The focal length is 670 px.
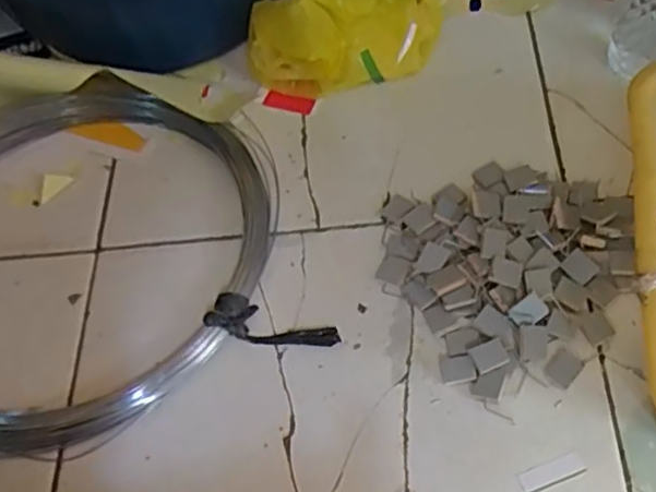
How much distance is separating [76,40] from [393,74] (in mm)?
330

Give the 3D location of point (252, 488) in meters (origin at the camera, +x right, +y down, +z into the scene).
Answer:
(-0.051, 0.170, 0.469)

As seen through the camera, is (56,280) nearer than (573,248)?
No

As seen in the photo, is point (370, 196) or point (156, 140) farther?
point (156, 140)

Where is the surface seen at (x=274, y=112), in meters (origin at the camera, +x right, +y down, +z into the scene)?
(-0.045, -0.121, 0.651)

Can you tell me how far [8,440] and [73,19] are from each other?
400mm

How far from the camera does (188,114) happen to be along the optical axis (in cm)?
64.4

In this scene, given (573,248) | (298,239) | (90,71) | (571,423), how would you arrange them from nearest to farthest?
(571,423) → (573,248) → (298,239) → (90,71)

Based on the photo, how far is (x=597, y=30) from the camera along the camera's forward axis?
0.650m

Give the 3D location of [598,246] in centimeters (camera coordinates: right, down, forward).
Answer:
(20.7, 0.0, 49.1)

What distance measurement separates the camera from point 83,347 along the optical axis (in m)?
0.548

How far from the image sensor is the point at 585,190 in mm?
530

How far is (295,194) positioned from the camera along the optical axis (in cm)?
59.4

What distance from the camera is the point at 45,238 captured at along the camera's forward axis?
61.8 centimetres

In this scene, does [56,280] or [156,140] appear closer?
[56,280]

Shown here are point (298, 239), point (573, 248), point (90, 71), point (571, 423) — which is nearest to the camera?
point (571, 423)

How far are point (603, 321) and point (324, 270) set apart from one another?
0.223 meters

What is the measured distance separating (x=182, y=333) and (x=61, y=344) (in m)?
0.100

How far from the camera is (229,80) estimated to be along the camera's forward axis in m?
0.677

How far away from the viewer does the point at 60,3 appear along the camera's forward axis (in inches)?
26.10

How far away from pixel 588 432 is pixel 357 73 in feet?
1.260

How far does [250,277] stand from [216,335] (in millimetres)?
54

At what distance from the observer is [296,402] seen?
49.5cm
